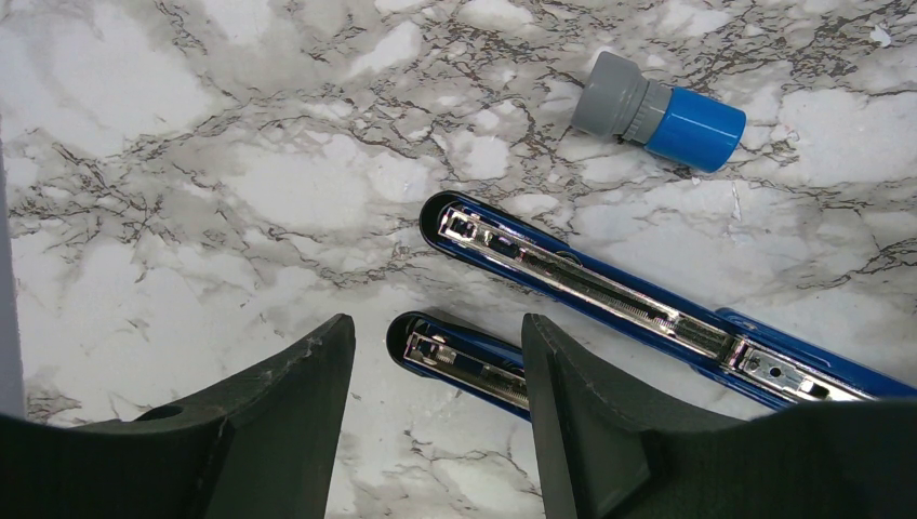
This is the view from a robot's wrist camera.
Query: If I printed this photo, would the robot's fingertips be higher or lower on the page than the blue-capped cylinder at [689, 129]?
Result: In the photo, the robot's fingertips appear lower than the blue-capped cylinder at [689, 129].
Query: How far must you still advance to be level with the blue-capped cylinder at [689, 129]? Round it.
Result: I'd say 3 in.
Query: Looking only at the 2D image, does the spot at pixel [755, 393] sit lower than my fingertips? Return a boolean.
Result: True.
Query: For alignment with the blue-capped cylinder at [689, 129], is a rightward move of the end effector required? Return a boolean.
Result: True
